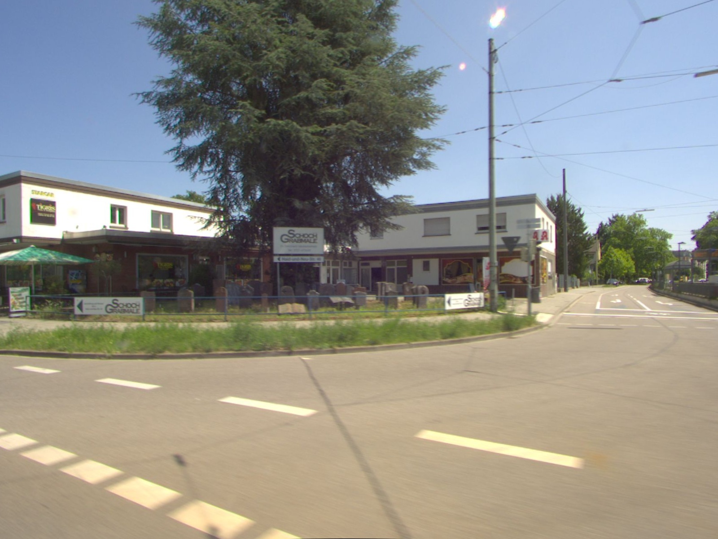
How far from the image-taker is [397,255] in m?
37.9

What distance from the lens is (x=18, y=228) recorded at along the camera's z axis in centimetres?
2288

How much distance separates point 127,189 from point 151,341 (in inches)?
830

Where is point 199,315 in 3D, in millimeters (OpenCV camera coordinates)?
(-5643, 1575, 15422)

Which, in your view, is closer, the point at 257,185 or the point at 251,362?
the point at 251,362

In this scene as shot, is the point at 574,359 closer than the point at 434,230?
Yes

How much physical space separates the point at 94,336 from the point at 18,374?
11.2ft

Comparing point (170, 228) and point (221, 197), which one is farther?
point (170, 228)

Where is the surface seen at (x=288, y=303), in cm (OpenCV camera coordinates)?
(-260, 121, 1613)

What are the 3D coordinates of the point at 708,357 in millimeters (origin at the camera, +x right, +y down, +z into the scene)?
(7056, 1719, 9114)

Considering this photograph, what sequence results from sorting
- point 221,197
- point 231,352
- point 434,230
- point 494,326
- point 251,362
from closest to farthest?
point 251,362 < point 231,352 < point 494,326 < point 221,197 < point 434,230

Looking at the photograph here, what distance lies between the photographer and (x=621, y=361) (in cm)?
882

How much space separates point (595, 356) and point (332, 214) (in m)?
13.7

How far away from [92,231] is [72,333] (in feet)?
46.4

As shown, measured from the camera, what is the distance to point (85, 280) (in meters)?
25.0

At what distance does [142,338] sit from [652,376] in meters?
10.4

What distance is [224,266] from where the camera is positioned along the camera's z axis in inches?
1151

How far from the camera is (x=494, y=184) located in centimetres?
1967

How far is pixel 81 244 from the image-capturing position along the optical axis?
82.4 feet

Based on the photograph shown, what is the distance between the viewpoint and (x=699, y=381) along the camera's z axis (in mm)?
7007

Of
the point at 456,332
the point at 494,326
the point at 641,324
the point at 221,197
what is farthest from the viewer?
the point at 221,197

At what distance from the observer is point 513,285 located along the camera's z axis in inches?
1314

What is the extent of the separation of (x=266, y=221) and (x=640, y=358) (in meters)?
17.3
